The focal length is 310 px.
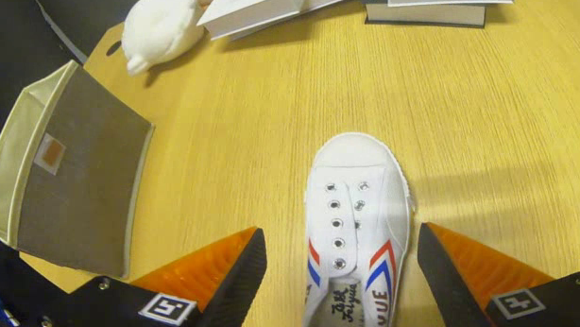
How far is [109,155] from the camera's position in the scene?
0.366 meters

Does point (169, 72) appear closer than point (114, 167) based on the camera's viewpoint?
No

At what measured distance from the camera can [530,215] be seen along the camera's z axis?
0.213 metres

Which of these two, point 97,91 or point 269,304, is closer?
point 269,304

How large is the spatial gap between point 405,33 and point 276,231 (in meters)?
0.313

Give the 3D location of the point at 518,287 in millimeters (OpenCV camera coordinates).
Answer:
(75, 56, 79)

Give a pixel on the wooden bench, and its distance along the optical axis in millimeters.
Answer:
[530, 119], 242 millimeters

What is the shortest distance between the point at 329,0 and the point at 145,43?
1.028 feet

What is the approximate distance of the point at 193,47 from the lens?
505 mm

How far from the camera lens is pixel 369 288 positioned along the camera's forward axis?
7.86 inches

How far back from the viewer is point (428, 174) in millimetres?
271

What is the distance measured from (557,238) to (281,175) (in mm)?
288

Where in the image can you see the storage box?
(67,176)

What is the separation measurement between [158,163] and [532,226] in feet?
1.492

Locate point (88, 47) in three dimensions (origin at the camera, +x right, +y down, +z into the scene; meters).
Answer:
(-0.828, -0.462, 0.960)

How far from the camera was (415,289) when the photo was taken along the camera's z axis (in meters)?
0.231

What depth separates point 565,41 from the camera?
0.242 meters

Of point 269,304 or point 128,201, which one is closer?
point 269,304

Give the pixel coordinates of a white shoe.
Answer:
(352, 232)

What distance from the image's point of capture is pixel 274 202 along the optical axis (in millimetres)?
326
